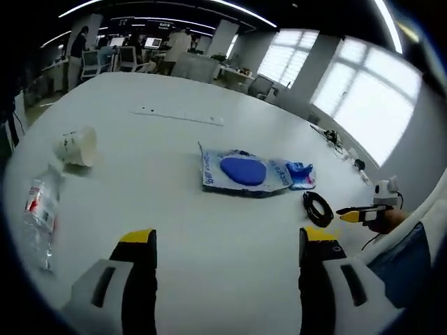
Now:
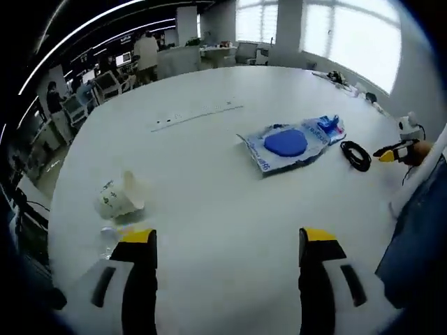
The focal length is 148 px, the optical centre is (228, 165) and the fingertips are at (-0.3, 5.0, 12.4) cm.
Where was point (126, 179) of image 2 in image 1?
[88, 136]
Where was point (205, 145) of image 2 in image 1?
[167, 142]
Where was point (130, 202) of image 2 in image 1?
[80, 155]
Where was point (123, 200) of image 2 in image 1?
[77, 150]
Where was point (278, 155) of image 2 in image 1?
[228, 177]
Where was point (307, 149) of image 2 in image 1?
[263, 184]
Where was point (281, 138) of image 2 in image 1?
[240, 164]
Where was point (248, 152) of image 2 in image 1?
[200, 163]
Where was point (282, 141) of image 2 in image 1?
[239, 166]
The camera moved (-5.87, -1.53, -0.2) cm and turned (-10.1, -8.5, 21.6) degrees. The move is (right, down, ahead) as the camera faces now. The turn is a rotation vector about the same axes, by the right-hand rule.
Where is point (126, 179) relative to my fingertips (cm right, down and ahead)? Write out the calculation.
Same point in image 1: (88, 136)
Lens distortion: too large to triangulate
Estimated depth ≈ 19.2 cm
Right of the camera ≈ -16.0 cm
Down from the camera ≈ 2.2 cm
From the fingertips = (right, down, depth) − fingertips = (-16.0, 2.2, 19.2) − (-0.3, 5.0, 12.4) = (-15.7, -2.8, 6.8) cm
Between the fingers? no
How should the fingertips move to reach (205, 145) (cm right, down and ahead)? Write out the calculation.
Same point in image 1: (167, 142)
Lens distortion: too large to triangulate
Estimated depth ≈ 31.5 cm
Right of the camera = (x − centre x) × depth / focal length = (205 − 228) × 31.5 / 148 = -4.9 cm
Down from the camera = (y − centre y) × depth / focal length = (145 − 165) × 31.5 / 148 = -4.3 cm
From the fingertips = (right, down, depth) − fingertips = (-4.9, -4.3, 31.5) − (-0.3, 5.0, 12.4) = (-4.6, -9.3, 19.1) cm
Between the fingers? no
